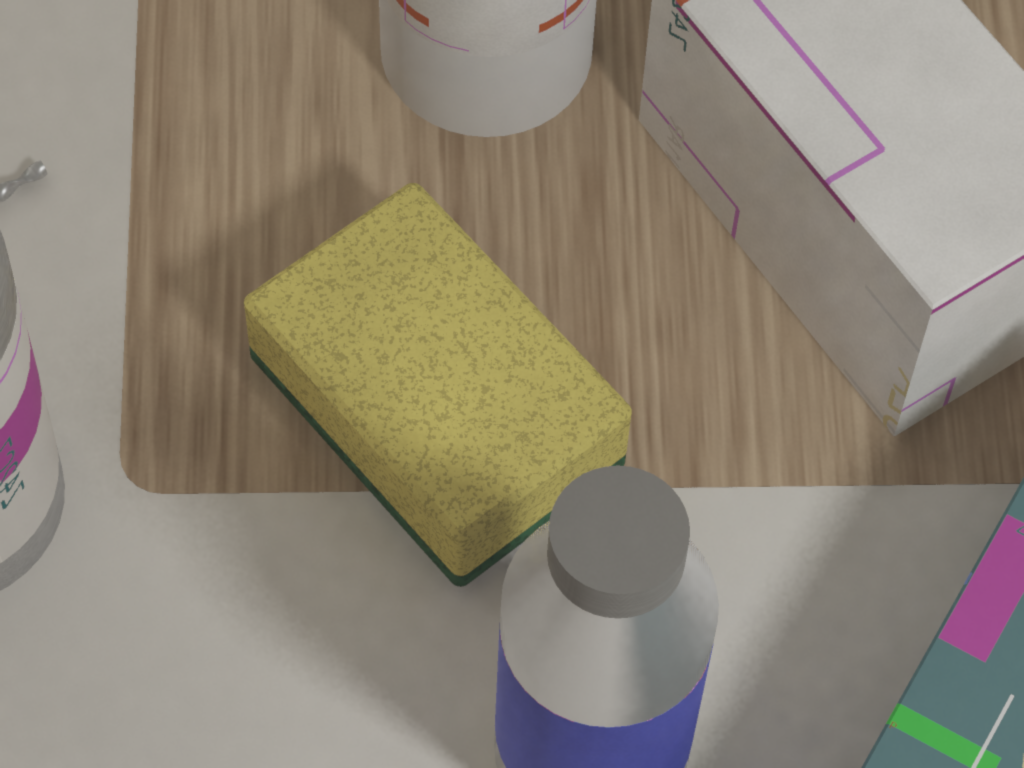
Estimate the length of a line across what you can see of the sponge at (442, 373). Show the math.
Real span ≈ 6.4 cm
Edge pixels: (344, 461), (527, 298)
Span in the image = sqrt((527 - 344)^2 + (461 - 298)^2) = 245 px
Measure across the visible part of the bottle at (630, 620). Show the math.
Real span ≈ 4.8 cm
Edge pixels: (500, 614), (716, 624)
Span in the image = sqrt((716 - 500)^2 + (624 - 614)^2) = 216 px
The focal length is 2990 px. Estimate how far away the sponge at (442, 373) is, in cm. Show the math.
Distance = focal length * real span / span in the image = 2990 * 6.4 / 245 = 78.1 cm
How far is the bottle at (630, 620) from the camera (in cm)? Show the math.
Distance = focal length * real span / span in the image = 2990 * 4.8 / 216 = 66.4 cm
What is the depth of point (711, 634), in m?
0.67
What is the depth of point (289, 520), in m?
0.78
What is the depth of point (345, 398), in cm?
75.8
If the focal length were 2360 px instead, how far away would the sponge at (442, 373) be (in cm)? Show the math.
Distance = focal length * real span / span in the image = 2360 * 6.4 / 245 = 61.6 cm
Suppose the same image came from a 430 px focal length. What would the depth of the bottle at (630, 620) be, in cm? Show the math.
Distance = focal length * real span / span in the image = 430 * 4.8 / 216 = 9.6 cm
